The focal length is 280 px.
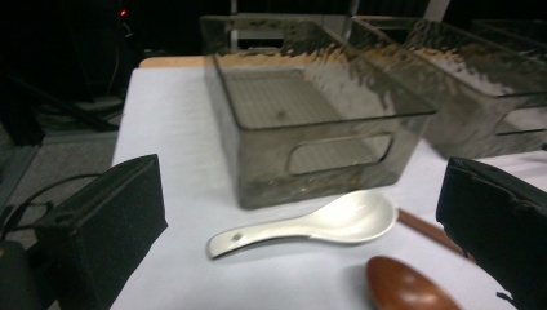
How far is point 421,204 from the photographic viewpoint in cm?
24.0

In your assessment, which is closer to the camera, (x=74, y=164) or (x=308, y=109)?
(x=308, y=109)

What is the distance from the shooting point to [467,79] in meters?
0.41

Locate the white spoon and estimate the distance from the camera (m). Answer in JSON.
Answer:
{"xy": [310, 225], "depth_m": 0.197}

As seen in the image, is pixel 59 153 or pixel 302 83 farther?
pixel 59 153

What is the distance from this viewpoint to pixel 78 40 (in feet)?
3.96

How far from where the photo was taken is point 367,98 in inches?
11.49

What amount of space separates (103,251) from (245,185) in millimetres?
142

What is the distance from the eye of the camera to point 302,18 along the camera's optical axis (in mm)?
392

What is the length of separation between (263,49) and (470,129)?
11.05 inches

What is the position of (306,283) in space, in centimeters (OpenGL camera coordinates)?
(2.1, -8.1, -17.8)

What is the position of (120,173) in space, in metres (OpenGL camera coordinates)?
(-0.040, -0.005, -0.072)

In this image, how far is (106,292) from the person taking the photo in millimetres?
62

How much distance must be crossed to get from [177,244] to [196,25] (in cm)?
155.5

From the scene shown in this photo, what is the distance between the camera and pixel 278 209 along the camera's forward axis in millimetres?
221

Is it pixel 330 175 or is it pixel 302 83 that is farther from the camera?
pixel 302 83

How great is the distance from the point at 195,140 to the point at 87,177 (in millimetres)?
985

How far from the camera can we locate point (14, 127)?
1086mm
